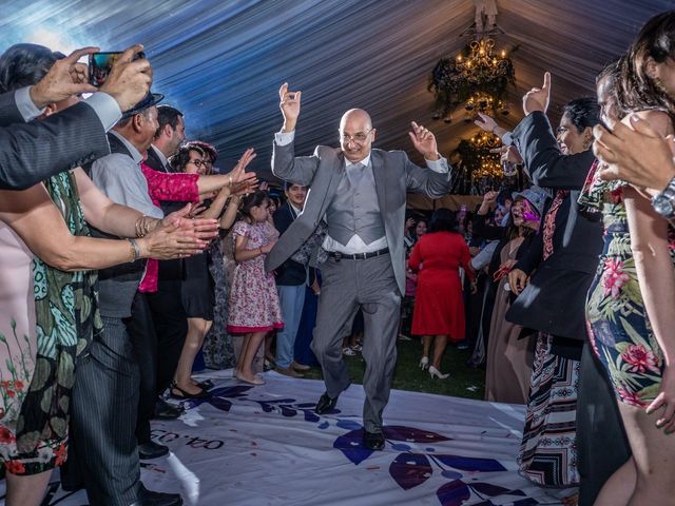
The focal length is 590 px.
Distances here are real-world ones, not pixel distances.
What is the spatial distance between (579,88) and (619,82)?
6.80 metres

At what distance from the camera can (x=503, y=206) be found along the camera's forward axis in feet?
19.7

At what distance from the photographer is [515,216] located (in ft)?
13.7

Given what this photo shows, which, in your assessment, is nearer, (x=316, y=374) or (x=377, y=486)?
(x=377, y=486)

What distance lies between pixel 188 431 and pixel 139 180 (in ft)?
5.30

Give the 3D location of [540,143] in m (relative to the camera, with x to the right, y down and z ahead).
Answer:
(0.72, -0.39, 2.10)

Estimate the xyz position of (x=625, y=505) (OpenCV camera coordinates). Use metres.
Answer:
(0.68, 0.60, 1.40)

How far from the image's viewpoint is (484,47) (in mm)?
7578

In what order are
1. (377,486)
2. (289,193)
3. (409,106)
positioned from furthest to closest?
(409,106) → (289,193) → (377,486)

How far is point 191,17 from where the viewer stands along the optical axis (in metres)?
4.27

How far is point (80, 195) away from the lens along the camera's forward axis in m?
1.83

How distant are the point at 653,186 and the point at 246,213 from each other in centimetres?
385

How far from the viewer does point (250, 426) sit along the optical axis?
10.9 ft

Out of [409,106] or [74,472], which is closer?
[74,472]

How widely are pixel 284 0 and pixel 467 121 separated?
284 inches

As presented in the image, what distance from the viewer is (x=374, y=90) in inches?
299

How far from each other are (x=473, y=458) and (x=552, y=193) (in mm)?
1334

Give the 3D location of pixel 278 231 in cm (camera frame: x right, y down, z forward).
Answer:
(-52, -19, 529)

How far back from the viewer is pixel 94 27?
12.8 ft

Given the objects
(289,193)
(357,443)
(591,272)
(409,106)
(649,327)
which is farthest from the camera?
(409,106)

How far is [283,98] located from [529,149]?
1523mm

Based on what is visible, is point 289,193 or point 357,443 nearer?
point 357,443

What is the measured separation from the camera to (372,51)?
21.0 ft
